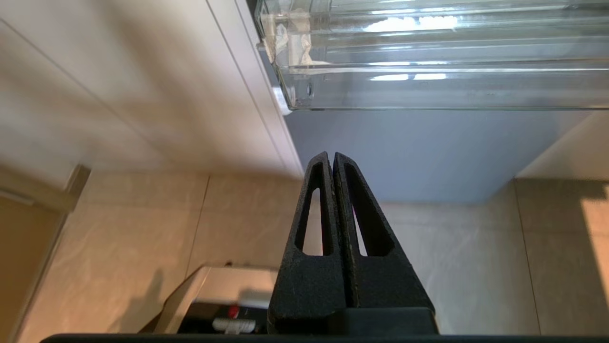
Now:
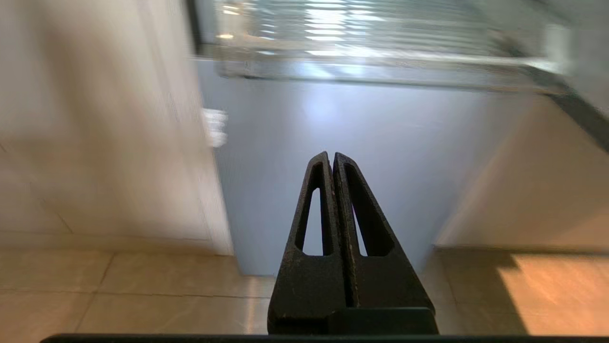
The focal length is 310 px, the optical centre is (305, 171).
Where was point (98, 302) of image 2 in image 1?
[205, 217]
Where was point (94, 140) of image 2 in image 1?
[178, 101]
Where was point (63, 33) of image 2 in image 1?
[134, 20]
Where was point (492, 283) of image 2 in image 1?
[570, 211]
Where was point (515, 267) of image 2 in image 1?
[602, 197]
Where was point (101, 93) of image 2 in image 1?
[176, 66]
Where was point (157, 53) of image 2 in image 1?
[219, 28]
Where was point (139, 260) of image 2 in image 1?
[229, 183]
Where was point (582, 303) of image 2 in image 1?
out of view
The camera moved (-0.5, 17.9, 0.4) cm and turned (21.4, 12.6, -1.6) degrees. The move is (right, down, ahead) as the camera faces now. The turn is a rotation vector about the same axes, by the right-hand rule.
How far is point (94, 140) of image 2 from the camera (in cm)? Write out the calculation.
Same point in image 1: (178, 101)
Lens distortion: small
With the camera's turn undone = (178, 101) rotated by (-21.4, -12.6, 1.6) degrees = (92, 212)
Disparity in y = 212 - 140 = 72 px
Pixels from centre = 212 - 171 = 41 px
Depth = (focal length * move down - pixels from centre * move ahead) / disparity = (310 * 17.9 - 41 * 0.4) / 72 = (5549 - 16.4) / 72 = 5532.6 / 72 = 76.8 cm
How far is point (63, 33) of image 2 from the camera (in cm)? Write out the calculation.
Same point in image 1: (134, 20)
Lens distortion: small
With the camera's turn undone = (134, 20) rotated by (-21.4, -12.6, 1.6) degrees = (61, 129)
Disparity in y = 129 - 33 = 96 px
Pixels from centre = 129 - 171 = -42 px
Depth = (focal length * move down - pixels from centre * move ahead) / disparity = (310 * 17.9 - (-42) * 0.4) / 96 = (5549 - (-16.8)) / 96 = 5565.8 / 96 = 58.0 cm
